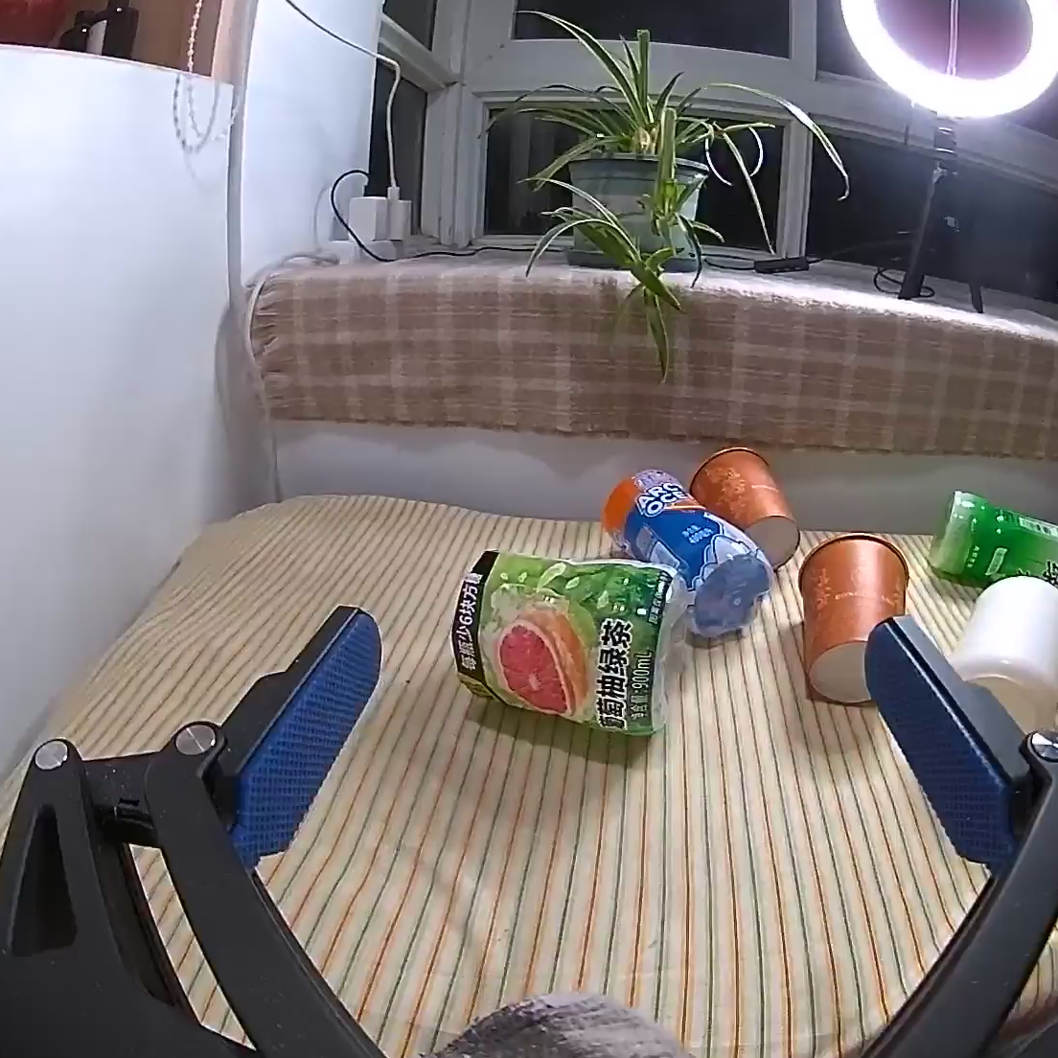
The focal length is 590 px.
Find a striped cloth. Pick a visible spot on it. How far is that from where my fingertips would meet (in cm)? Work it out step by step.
Where the fingertips would meet: pixel (616, 605), depth: about 13.1 cm
Striped cloth: pixel (436, 343), depth: about 47.2 cm
Ahead = object depth - fingertip depth = 47.2 - 13.1 = 34.1 cm
Right of the fingertips: about -15.1 cm
Down from the fingertips: about -12.4 cm
Distance = sqrt(ahead^2 + right^2 + down^2) = sqrt(34.1^2 + (-15.1)^2 + (-12.4)^2) = 39.3 cm
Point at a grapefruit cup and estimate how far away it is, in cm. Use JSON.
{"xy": [543, 667], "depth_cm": 24.4}
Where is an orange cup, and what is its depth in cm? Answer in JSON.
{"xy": [852, 581], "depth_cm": 30.8}
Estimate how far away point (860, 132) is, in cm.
105.2
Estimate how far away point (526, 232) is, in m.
1.203
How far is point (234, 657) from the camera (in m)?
0.277
